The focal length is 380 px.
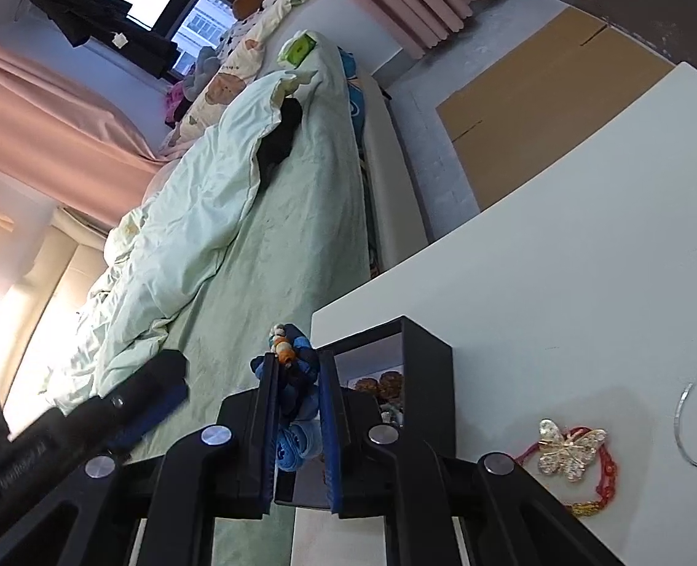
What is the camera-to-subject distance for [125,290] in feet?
3.484

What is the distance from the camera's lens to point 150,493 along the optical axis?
0.061 meters

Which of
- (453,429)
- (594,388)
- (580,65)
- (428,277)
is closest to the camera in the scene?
(594,388)

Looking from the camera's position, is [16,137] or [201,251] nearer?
[201,251]

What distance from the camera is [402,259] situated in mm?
675

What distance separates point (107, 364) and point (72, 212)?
70.62 inches

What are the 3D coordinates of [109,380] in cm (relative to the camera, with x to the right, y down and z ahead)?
(-61.5, 26.6, 82.6)

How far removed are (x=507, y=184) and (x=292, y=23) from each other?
116.6 cm

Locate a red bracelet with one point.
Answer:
[608, 474]

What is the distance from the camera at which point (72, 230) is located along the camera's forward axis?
2013 mm

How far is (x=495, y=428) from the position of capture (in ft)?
0.680

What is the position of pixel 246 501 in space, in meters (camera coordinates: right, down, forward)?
(-0.019, 0.044, 0.064)

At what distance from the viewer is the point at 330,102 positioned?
85.2 cm

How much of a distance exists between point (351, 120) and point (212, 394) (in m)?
0.713

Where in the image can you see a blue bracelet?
(295, 437)

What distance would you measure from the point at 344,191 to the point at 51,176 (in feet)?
7.116

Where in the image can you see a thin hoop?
(688, 446)

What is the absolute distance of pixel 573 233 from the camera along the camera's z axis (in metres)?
0.222

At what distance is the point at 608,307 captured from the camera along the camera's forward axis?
18.5 centimetres

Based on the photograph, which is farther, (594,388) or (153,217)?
(153,217)
